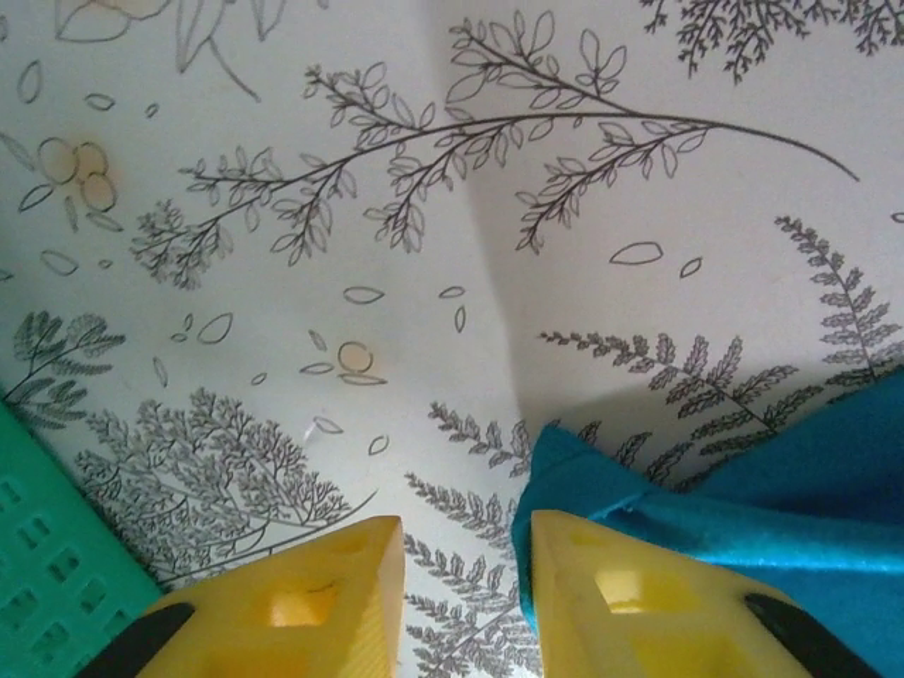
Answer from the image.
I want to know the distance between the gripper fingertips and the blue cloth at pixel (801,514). It's 2.3 inches.
